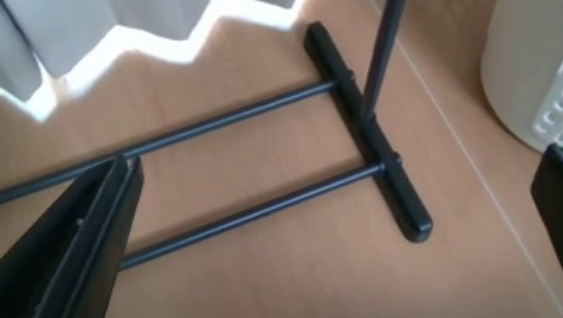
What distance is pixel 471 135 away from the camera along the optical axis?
876mm

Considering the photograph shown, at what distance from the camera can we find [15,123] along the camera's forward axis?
87.9 cm

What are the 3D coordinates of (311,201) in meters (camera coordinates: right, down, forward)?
(0.044, 0.063, 0.818)

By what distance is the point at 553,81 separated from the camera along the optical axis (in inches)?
27.97

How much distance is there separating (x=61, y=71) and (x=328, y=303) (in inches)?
21.27

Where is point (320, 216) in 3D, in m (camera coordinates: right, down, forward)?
(0.056, 0.084, 0.808)

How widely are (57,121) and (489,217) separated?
68.4cm

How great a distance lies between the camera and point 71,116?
0.89 m

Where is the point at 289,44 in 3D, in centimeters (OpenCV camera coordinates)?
(1.4, -19.6, 96.1)

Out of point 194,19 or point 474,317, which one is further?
point 194,19

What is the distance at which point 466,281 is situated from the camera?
29.89 inches

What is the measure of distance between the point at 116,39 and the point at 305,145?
1.215ft

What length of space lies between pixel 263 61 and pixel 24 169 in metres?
0.41

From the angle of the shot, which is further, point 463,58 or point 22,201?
point 463,58

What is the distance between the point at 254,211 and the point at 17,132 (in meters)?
0.40

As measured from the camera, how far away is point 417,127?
883mm

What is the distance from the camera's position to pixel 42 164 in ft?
2.77

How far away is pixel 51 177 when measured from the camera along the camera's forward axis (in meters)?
0.81

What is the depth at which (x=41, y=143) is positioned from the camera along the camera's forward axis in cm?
86.0

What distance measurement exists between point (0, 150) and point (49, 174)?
9.3cm
